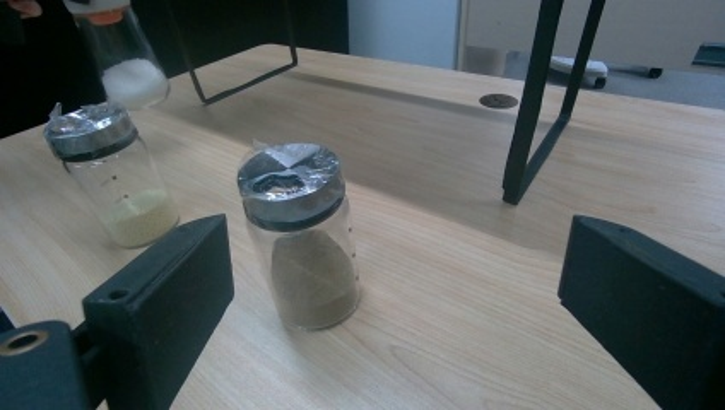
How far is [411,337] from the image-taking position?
0.243 metres

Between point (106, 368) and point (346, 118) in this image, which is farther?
point (346, 118)

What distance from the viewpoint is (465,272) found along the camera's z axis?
28.2cm

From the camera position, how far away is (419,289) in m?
0.273

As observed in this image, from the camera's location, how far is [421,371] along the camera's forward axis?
22.4cm

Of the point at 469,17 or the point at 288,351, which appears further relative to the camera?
the point at 469,17

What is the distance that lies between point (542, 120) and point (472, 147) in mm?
106

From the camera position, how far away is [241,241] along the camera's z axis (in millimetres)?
328

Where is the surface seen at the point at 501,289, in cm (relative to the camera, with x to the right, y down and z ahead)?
(9.9, 6.0, 26.4)

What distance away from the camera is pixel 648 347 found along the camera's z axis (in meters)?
0.071

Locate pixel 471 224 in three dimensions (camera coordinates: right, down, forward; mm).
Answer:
(95, 17, 325)

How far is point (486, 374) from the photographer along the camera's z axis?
0.704ft

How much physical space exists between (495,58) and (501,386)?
6.738 ft

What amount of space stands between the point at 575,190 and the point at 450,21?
4.984ft

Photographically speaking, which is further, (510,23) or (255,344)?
(510,23)

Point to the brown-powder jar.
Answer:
(301, 233)

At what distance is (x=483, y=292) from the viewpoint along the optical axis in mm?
264

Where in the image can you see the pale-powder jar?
(113, 173)

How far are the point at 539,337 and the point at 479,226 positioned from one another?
0.113 metres
